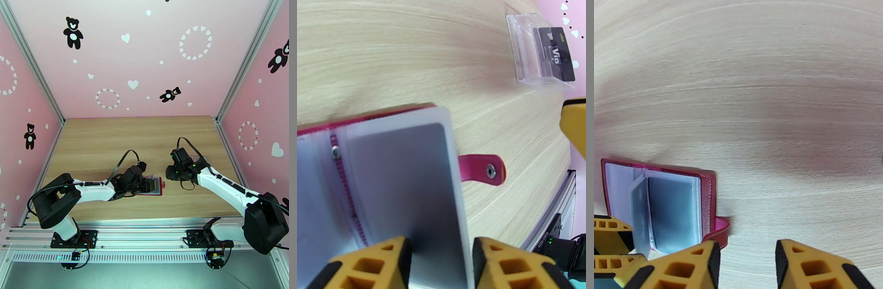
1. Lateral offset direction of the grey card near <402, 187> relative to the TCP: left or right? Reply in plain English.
The answer is left.
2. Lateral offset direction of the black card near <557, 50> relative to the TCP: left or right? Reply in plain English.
The answer is right.
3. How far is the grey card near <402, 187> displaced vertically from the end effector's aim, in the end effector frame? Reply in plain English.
Approximately 3.0 cm up.
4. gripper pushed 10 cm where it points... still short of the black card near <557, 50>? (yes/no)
Yes.
